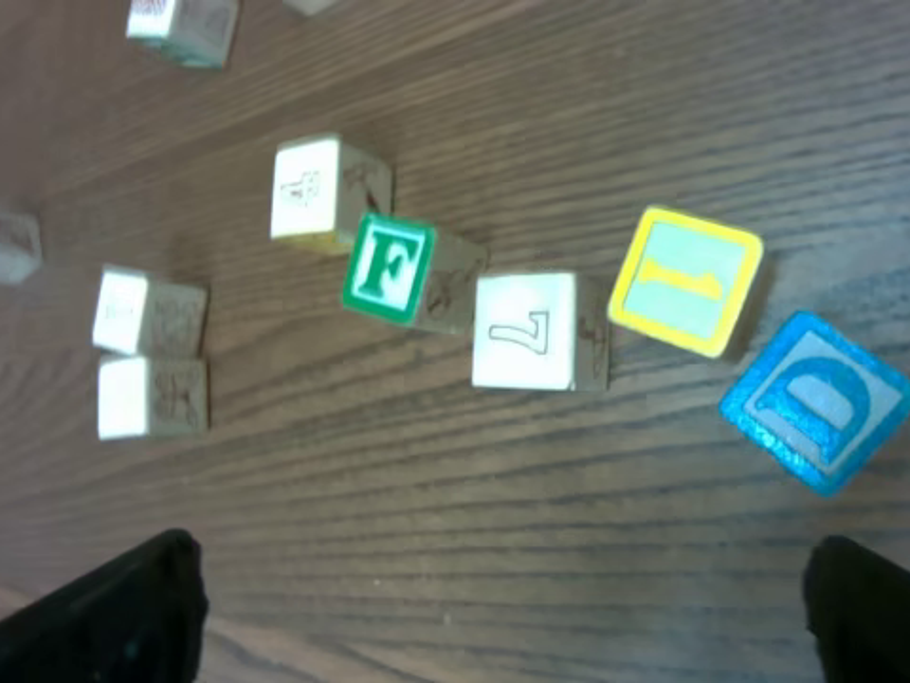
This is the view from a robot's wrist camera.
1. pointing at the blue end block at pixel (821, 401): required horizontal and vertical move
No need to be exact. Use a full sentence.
For the TCP to aim directly at the blue end block at pixel (821, 401), the required in-plane correction is 0.06 metres to the right and 0.01 metres up.
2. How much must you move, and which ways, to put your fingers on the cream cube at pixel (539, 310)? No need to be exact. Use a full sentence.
I can touch the cream cube at pixel (539, 310) with my fingertips by moving 0.00 metres to the right, 0.01 metres up and 0.08 metres forward.
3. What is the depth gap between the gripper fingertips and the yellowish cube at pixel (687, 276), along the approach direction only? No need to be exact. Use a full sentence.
Along the gripper's pointing direction, the yellowish cube at pixel (687, 276) lies ahead of the fingertips by 0.07 metres.
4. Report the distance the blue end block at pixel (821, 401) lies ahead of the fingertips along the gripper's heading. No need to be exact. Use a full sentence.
The approach-axis offset between the TCP and the blue end block at pixel (821, 401) is 0.04 metres.
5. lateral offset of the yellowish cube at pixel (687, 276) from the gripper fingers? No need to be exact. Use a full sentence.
The left/right displacement of the yellowish cube at pixel (687, 276) relative to the tool tip is 0.04 metres to the right.
